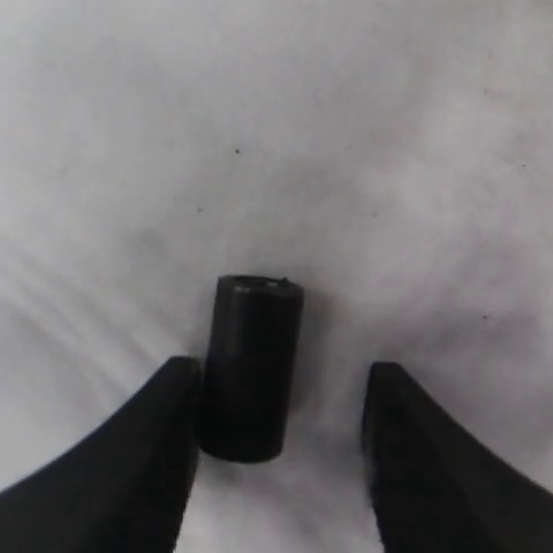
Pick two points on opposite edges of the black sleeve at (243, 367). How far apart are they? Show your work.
Physical size ≈ 1.7 cm
Endpoints: (206, 362), (292, 375)
Size in the image = √((292 − 206)² + (375 − 362)²) = 87 px
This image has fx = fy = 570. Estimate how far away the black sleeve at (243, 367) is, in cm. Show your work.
Depth = focal length × physical size ÷ size in the image = 570 × 1.7 ÷ 87 = 11.1 cm
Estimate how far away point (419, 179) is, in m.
0.115
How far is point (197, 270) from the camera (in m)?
0.117
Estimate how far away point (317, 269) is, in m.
0.117
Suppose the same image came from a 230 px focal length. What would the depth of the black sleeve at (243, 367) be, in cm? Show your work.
Depth = focal length × physical size ÷ size in the image = 230 × 1.7 ÷ 87 = 4.5 cm
